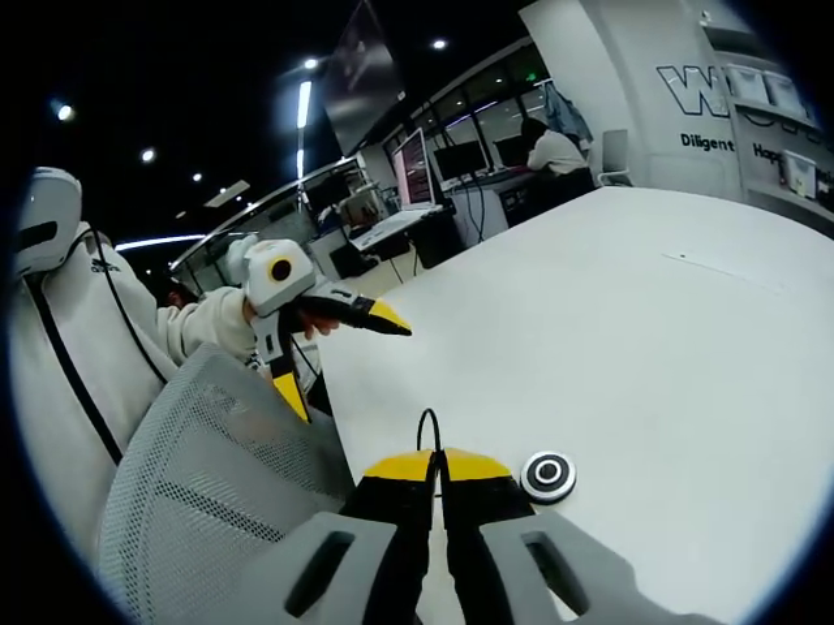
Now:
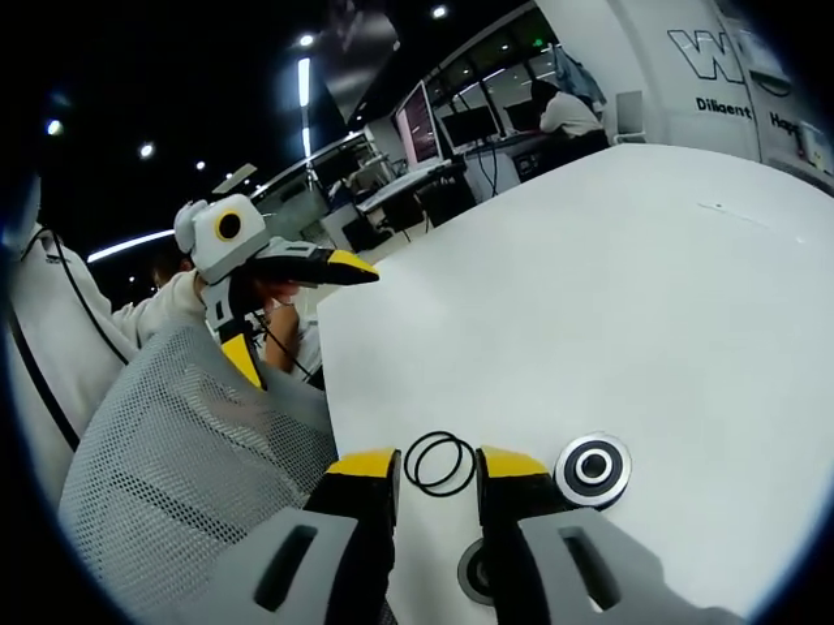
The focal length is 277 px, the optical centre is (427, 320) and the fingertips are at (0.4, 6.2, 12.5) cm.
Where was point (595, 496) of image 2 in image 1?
[549, 492]
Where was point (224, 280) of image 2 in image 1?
[274, 314]
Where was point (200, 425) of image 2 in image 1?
[236, 442]
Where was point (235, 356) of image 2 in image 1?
[285, 389]
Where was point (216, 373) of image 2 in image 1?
[247, 396]
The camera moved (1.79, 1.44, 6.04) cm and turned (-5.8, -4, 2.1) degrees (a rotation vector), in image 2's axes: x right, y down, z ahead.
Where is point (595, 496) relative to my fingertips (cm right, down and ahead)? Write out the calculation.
Match in image 1: (549, 492)
Lens distortion: too large to triangulate
Estimated depth ≈ 9.4 cm
Right of the camera ≈ 8.1 cm
Down from the camera ≈ 8.4 cm
Offset = (right, down, depth) − fingertips = (8.1, 8.4, 9.4) − (0.4, 6.2, 12.5) = (7.7, 2.2, -3.1) cm
Between the fingers? no
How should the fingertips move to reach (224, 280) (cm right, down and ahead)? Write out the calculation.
Match in image 1: (274, 314)
Lens distortion: too large to triangulate
Estimated depth ≈ 20.2 cm
Right of the camera ≈ -18.5 cm
Down from the camera ≈ -3.7 cm
Offset = (right, down, depth) − fingertips = (-18.5, -3.7, 20.2) − (0.4, 6.2, 12.5) = (-18.9, -9.9, 7.7) cm
Between the fingers? no
